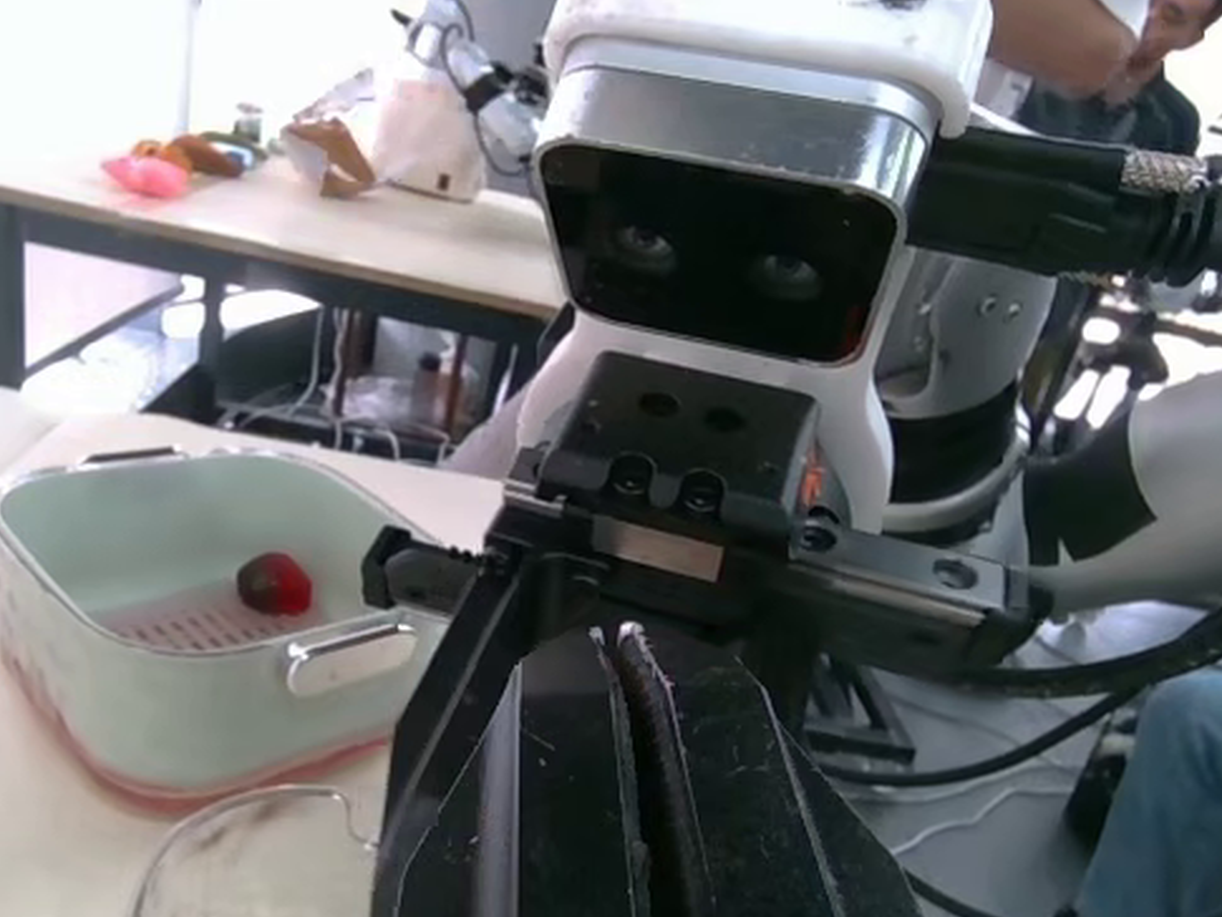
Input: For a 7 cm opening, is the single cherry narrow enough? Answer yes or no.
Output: Yes
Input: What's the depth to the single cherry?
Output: 43.7 cm
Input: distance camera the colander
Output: 42.9 cm
